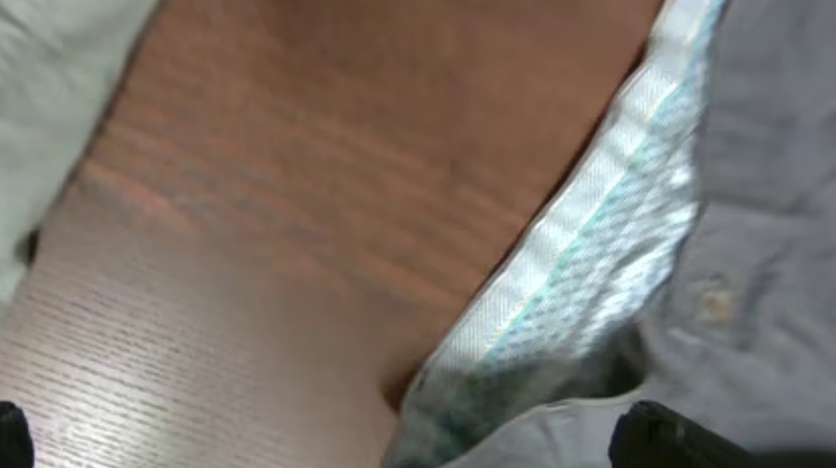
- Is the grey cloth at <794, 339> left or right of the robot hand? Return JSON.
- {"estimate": "right"}
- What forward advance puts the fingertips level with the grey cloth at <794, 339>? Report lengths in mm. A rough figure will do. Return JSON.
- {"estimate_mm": 201}
